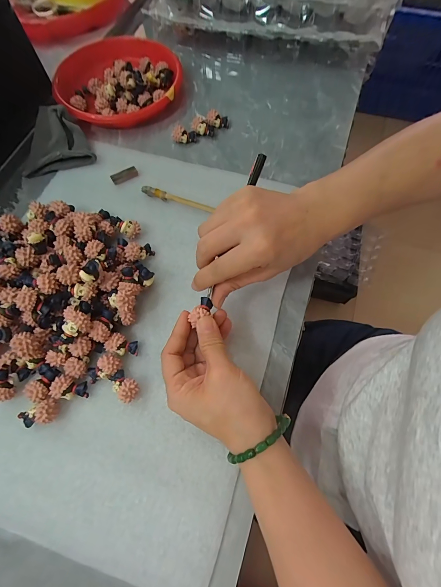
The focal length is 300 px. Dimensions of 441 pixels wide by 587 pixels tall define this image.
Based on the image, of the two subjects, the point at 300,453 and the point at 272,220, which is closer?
the point at 272,220

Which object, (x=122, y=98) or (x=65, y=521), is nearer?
(x=65, y=521)

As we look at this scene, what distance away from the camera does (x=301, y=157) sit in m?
0.39

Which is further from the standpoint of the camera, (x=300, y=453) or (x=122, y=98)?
(x=122, y=98)

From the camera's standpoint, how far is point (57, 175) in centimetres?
37.7

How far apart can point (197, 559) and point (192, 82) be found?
627 mm

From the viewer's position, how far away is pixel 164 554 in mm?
225

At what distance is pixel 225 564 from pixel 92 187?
39.9 cm

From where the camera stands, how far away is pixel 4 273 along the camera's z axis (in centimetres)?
28.3

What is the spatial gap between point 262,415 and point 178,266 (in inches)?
6.99

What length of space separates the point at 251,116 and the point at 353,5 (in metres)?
0.19

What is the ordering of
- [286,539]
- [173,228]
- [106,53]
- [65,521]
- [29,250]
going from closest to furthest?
[286,539]
[65,521]
[29,250]
[173,228]
[106,53]

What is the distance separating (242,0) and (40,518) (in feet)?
2.12

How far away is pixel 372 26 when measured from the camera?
41.4 cm

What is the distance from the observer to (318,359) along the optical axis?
439 mm

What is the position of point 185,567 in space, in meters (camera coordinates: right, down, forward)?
(-0.026, 0.206, 0.222)

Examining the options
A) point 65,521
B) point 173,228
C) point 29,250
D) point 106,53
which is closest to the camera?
point 65,521

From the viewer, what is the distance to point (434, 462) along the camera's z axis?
7.08 inches

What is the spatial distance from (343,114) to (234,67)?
195 mm

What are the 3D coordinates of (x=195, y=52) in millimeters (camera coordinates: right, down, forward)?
(-39, -387, 473)

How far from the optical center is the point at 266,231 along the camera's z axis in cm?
20.8

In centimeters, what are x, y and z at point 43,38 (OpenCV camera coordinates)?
(-29.7, -43.0, 49.8)

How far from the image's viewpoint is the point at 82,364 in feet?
0.88
